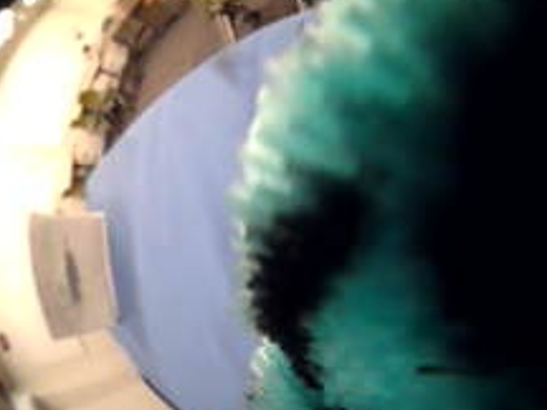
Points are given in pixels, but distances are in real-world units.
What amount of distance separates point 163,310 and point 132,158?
0.198m

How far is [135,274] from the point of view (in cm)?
21.9

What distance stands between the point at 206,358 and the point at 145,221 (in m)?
0.158

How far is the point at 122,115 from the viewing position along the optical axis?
7.204ft

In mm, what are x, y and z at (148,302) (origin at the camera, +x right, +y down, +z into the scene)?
(-153, 125, 202)

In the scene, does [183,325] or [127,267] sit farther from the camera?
[127,267]

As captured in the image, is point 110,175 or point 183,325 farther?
point 110,175

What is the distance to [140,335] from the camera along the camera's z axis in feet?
0.760

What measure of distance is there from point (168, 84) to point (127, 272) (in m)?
2.063

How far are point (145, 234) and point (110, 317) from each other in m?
0.272

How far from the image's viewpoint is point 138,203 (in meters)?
0.208

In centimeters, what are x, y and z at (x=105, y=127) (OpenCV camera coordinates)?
(-265.2, -119.9, 228.8)

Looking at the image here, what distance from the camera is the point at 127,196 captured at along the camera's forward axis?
22.8 cm

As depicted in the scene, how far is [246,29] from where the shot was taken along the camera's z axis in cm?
110.8

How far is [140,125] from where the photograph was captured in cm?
21.2

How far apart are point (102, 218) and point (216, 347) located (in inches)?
12.65

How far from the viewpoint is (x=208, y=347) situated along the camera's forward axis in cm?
14.3

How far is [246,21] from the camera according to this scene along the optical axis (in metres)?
1.109

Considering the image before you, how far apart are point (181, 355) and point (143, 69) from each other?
10.895 ft

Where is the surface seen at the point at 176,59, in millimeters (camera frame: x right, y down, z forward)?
(-1006, -1530, 1575)
